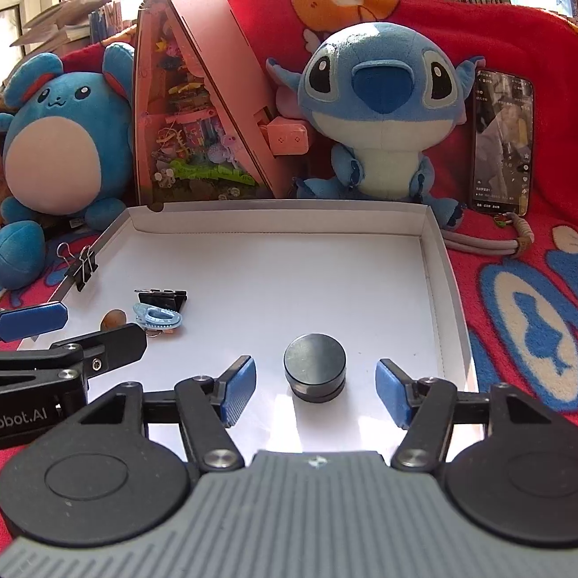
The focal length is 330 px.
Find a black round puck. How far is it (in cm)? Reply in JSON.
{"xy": [314, 367], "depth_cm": 16.9}
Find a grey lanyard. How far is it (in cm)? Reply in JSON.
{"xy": [487, 242], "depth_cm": 26.1}
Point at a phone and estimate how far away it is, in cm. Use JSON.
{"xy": [502, 142], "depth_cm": 29.6}
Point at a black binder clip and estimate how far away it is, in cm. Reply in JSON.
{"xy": [163, 297], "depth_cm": 22.5}
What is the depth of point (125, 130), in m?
0.296
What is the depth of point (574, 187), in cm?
29.9
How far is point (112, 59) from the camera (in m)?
0.246
